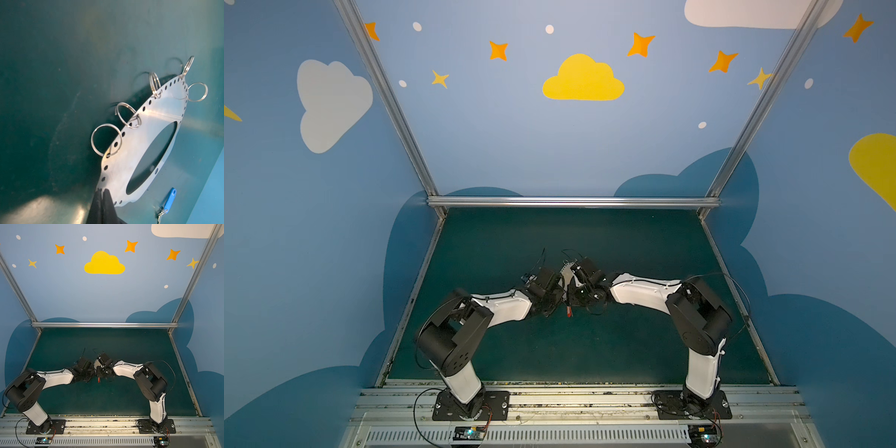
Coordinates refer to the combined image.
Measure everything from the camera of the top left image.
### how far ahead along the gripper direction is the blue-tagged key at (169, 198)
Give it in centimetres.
9.7 cm along the approach axis.

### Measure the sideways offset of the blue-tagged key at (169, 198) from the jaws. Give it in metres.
Looks like 0.137 m to the right.

